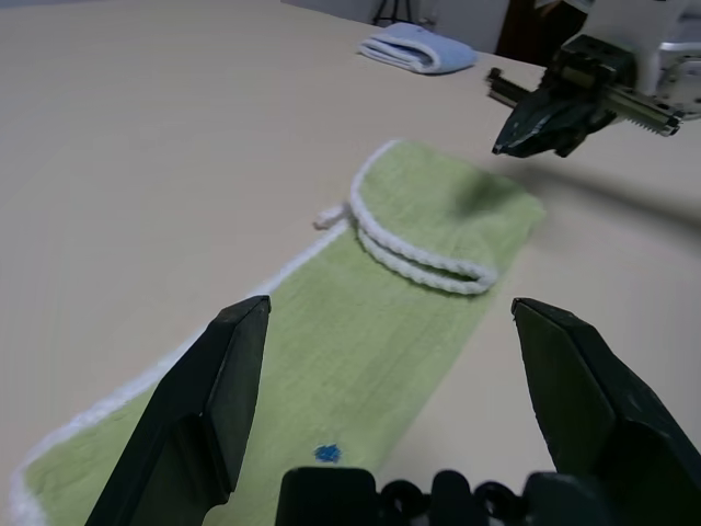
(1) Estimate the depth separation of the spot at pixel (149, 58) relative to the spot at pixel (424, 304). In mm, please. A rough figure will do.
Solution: 299 mm.
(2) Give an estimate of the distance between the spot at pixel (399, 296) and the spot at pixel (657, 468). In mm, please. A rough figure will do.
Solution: 199 mm.
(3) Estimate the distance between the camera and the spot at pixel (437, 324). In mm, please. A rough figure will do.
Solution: 251 mm.
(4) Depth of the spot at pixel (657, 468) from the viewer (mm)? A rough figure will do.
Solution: 69 mm.
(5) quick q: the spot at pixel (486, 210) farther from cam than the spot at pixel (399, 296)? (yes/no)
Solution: Yes.
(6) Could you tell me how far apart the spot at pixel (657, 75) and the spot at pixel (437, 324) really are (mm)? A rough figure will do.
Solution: 233 mm.
